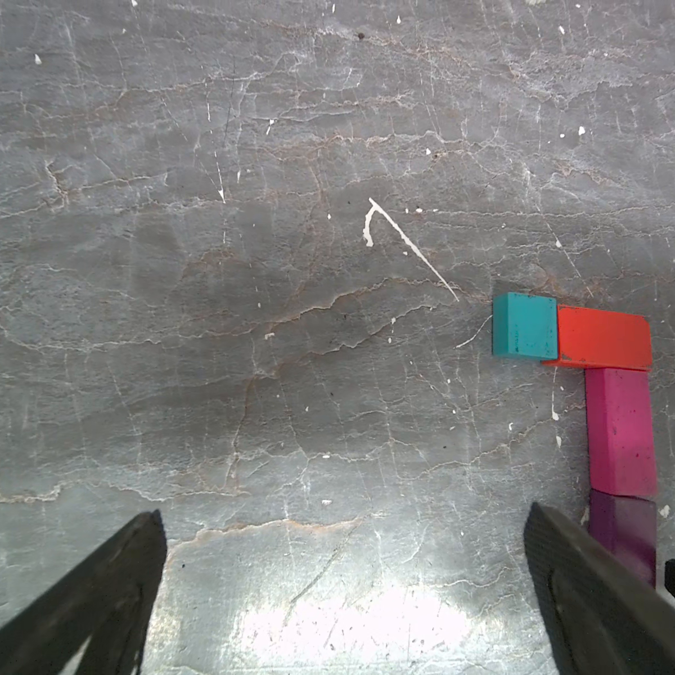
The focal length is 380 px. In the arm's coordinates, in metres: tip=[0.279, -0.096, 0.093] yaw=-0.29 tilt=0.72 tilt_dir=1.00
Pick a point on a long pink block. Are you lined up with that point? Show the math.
Long pink block: pixel (619, 395)
Spot straight below the gripper: (304, 480)
Gap right in the picture ≈ 0.166 m
Gap up in the picture ≈ 0.035 m
Picture right, in the arm's axes = (cos(yaw), sin(yaw)) = (cos(-0.29), sin(-0.29)) = (0.958, -0.286)
Picture up, in the arm's axes = (-sin(yaw), cos(yaw)) = (0.286, 0.958)
Move = gap right × picture right + gap up × picture up = 0.166 × (0.958, -0.286) + 0.035 × (0.286, 0.958) = (0.169, -0.014) m
Goal = tip + move = (0.279, -0.096) + (0.169, -0.014) = (0.448, -0.110) m
Distance to move = √(0.169² + (-0.014)²) = 0.170 m
Lined up (within 0.02 m)? 0.170 ≥ 0.02, so no
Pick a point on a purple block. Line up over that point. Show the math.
Purple block: pixel (622, 526)
Spot straight below the gripper: (304, 480)
Gap right in the picture ≈ 0.160 m
Gap up in the picture ≈ -0.025 m
Picture right, in the arm's axes = (cos(yaw), sin(yaw)) = (cos(-0.29), sin(-0.29)) = (0.958, -0.286)
Picture up, in the arm's axes = (-sin(yaw), cos(yaw)) = (0.286, 0.958)
Move = gap right × picture right + gap up × picture up = 0.160 × (0.958, -0.286) + (-0.025) × (0.286, 0.958) = (0.146, -0.070) m
Goal = tip + move = (0.279, -0.096) + (0.146, -0.070) = (0.425, -0.166) m
Distance to move = √(0.146² + (-0.070)²) = 0.162 m
Lined up already (within 0.02 m)? 0.162 ≥ 0.02, so no
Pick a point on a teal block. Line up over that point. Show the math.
Teal block: pixel (525, 315)
Spot straight below the gripper: (304, 480)
Gap right in the picture ≈ 0.112 m
Gap up in the picture ≈ 0.074 m
Picture right, in the arm's axes = (cos(yaw), sin(yaw)) = (cos(-0.29), sin(-0.29)) = (0.958, -0.286)
Picture up, in the arm's axes = (-sin(yaw), cos(yaw)) = (0.286, 0.958)
Move = gap right × picture right + gap up × picture up = 0.112 × (0.958, -0.286) + 0.074 × (0.286, 0.958) = (0.128, 0.039) m
Goal = tip + move = (0.279, -0.096) + (0.128, 0.039) = (0.407, -0.057) m
Distance to move = √(0.128² + 0.039²) = 0.134 m
Lined up already (within 0.02 m)? 0.134 ≥ 0.02, so no
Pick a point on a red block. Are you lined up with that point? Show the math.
Red block: pixel (603, 338)
Spot straight below the gripper: (304, 480)
Gap right in the picture ≈ 0.159 m
Gap up in the picture ≈ 0.063 m
Picture right, in the arm's axes = (cos(yaw), sin(yaw)) = (cos(-0.29), sin(-0.29)) = (0.958, -0.286)
Picture up, in the arm's axes = (-sin(yaw), cos(yaw)) = (0.286, 0.958)
Move = gap right × picture right + gap up × picture up = 0.159 × (0.958, -0.286) + 0.063 × (0.286, 0.958) = (0.170, 0.015) m
Goal = tip + move = (0.279, -0.096) + (0.170, 0.015) = (0.449, -0.081) m
Distance to move = √(0.170² + 0.015²) = 0.171 m
Lined up (within 0.02 m)? 0.171 ≥ 0.02, so no
